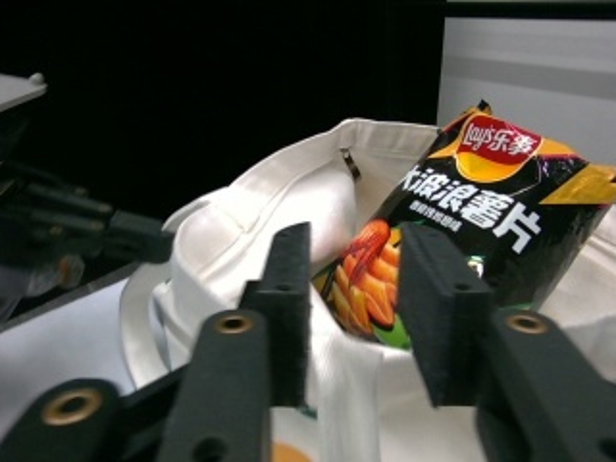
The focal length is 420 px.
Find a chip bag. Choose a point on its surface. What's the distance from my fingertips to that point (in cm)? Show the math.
Where the fingertips would meet: pixel (353, 255), depth ≈ 11.2 cm
Chip bag: pixel (501, 187), depth ≈ 23.7 cm
Forward = object depth − fingertip depth = 23.7 − 11.2 = 12.5 cm
Right of the fingertips ≈ 9.4 cm
Down from the fingertips ≈ -3.1 cm
Straight-line distance = √(forward² + right² + down²) = √(12.5² + 9.4² + (-3.1)²) = 15.9 cm
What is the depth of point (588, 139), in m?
1.32
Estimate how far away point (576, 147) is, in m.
1.36
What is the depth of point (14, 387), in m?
0.31
